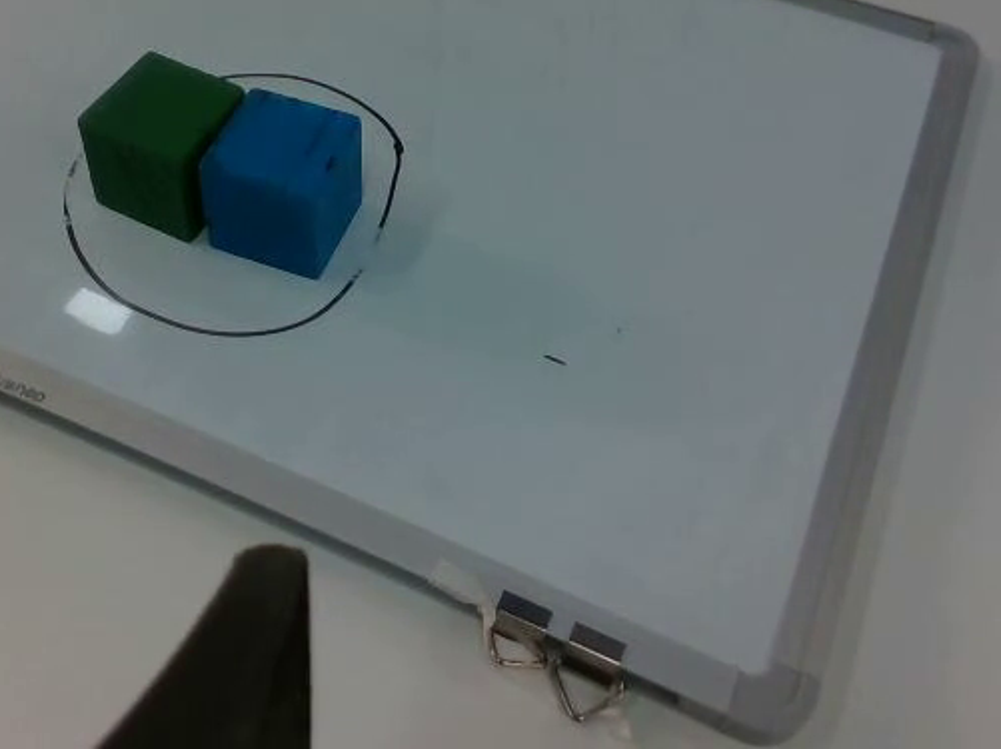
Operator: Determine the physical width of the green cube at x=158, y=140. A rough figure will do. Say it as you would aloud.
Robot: Five centimetres.
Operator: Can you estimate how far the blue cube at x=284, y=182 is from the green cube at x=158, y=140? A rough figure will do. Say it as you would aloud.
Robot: Six centimetres.
